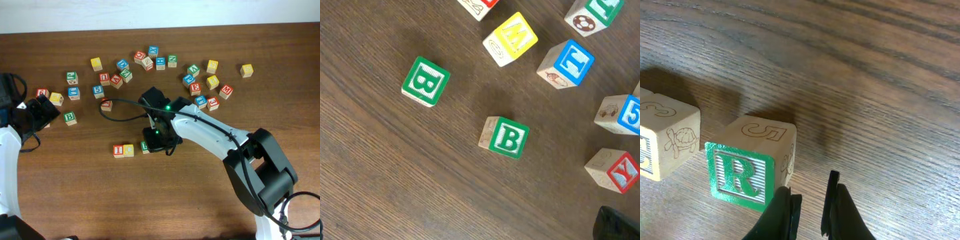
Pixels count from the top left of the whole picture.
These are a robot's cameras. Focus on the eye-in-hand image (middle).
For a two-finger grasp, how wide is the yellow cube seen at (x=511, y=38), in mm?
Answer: 41 mm
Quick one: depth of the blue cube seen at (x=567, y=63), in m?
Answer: 0.225 m
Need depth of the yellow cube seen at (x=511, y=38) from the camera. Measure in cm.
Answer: 21.6 cm
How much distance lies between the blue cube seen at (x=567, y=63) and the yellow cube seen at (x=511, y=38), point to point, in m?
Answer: 0.055 m
